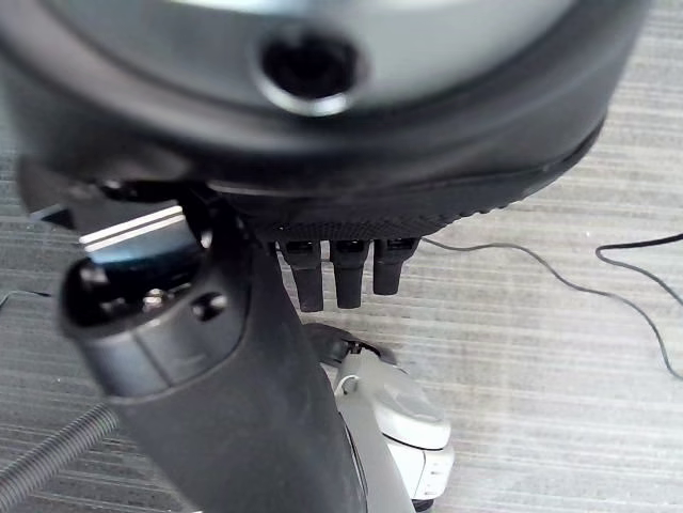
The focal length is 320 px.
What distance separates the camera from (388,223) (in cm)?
8.6

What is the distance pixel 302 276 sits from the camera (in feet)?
0.530

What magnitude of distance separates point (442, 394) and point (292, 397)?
1.993 ft

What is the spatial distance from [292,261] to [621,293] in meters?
0.695

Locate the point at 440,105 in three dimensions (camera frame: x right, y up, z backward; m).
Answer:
(0.016, 0.027, -0.053)

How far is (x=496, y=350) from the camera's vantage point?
1.964 ft

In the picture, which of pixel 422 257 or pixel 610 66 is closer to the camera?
pixel 610 66

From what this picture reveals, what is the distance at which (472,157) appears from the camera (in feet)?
0.204

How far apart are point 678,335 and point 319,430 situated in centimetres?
79.4

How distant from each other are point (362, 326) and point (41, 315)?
26.85 inches

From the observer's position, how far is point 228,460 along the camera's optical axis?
6.2cm

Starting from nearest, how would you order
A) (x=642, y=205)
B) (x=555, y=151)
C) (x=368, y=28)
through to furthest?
(x=368, y=28), (x=555, y=151), (x=642, y=205)

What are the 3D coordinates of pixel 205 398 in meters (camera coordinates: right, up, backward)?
(-0.023, -0.022, -0.055)

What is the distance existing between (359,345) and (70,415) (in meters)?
0.618

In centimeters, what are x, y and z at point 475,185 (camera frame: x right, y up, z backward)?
(3.0, 1.8, -7.0)

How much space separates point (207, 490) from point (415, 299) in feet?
1.915

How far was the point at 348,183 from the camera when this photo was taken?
0.206ft

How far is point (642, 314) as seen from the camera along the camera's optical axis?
1.902 feet

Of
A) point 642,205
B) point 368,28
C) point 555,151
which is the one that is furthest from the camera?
point 642,205

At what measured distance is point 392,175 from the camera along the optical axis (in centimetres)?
6.2

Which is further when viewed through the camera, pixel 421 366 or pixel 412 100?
pixel 421 366

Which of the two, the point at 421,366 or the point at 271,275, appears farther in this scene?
the point at 421,366

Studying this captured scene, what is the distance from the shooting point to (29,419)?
0.673 m
